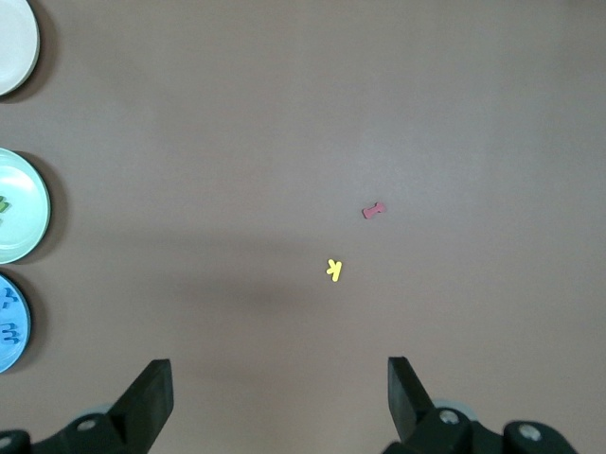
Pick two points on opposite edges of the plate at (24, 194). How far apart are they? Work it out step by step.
Physical span ≈ 16.1 cm
Edge pixels: (25, 160), (25, 254)
Span in pixels = 254 - 160 = 94 px
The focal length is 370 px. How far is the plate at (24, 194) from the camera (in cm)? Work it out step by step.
Depth = focal length * physical span / span in pixels = 370 * 16.1 / 94 = 63.4 cm
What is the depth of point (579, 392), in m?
0.593
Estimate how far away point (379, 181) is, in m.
0.591
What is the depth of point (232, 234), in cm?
61.6
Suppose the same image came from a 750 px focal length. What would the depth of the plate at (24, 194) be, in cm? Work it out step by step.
Depth = focal length * physical span / span in pixels = 750 * 16.1 / 94 = 128.5 cm
